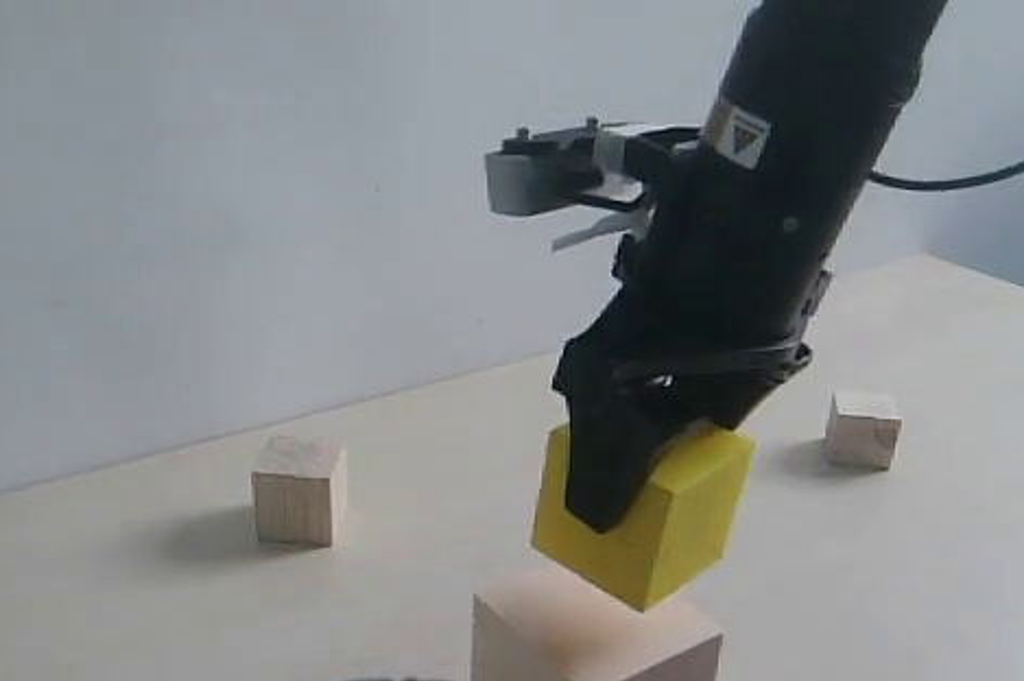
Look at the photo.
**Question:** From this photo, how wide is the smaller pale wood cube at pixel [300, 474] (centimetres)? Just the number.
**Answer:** 5.6

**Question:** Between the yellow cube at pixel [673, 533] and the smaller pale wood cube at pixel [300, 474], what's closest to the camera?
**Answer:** yellow cube

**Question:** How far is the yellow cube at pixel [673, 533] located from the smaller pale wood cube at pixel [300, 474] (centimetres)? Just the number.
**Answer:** 28.4

